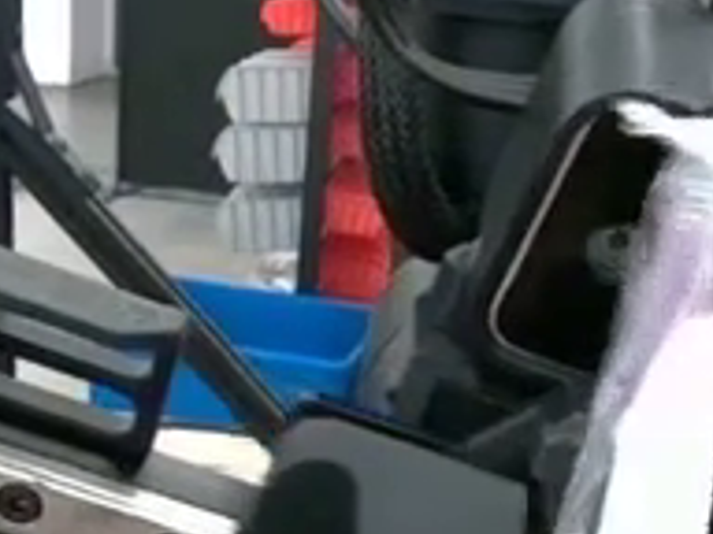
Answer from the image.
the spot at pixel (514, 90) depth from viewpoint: 21.2 cm
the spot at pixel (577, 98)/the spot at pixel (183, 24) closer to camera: The spot at pixel (577, 98)
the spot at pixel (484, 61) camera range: 21.7 cm
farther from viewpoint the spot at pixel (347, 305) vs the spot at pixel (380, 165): The spot at pixel (347, 305)
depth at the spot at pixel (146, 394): 16.2 cm
